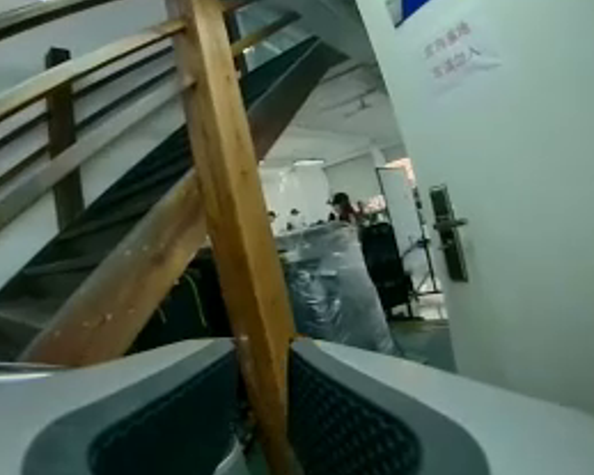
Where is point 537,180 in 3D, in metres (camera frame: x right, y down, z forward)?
(0.662, -0.136, 0.849)

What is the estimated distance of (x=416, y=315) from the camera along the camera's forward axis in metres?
3.573

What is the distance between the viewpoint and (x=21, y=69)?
164.4 centimetres

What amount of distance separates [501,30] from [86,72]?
3.693ft

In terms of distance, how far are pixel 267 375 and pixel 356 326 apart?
0.789 meters

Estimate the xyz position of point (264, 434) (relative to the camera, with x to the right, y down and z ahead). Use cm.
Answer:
(-10.1, 69.0, 115.5)

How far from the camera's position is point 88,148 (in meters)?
0.725

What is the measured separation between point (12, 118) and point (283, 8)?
180.4 cm

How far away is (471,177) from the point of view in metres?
1.037

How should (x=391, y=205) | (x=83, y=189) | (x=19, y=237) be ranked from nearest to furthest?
1. (x=19, y=237)
2. (x=83, y=189)
3. (x=391, y=205)

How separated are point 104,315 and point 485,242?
44.43 inches

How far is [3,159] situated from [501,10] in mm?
2483

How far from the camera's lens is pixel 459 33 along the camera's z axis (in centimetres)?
89.1

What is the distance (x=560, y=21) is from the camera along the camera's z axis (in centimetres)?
64.5

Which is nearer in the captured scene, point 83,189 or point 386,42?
point 386,42

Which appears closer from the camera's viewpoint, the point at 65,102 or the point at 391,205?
the point at 65,102

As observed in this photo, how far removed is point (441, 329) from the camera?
2980 mm

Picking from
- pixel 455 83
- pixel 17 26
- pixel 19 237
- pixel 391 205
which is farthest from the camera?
pixel 391 205

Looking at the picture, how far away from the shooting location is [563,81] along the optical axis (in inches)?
27.62

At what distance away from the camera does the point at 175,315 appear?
4.793ft

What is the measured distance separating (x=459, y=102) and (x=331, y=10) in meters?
1.341

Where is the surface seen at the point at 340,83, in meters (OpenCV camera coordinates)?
(0.462, -1.539, 3.269)

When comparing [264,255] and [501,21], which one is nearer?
[501,21]
